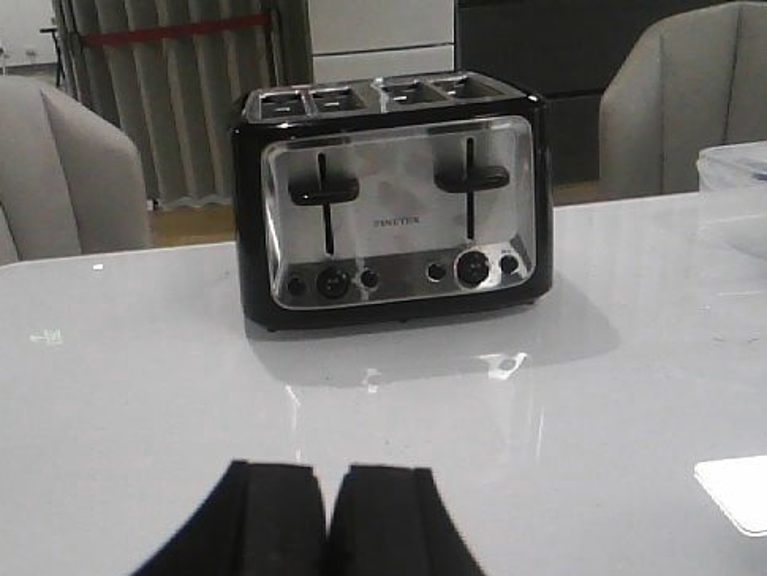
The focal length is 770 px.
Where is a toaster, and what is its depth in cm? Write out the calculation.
Location: (396, 201)
Edge pixels: (236, 211), (549, 187)
Span in the image = √((549 − 236)² + (211 − 187)²) = 314 px
Actual span ≈ 24.9 cm
Depth = focal length × actual span / span in the image = 770 × 24.9 / 314 = 61.1 cm
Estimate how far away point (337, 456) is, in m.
0.48
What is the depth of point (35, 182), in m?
1.52
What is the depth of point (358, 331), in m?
0.65
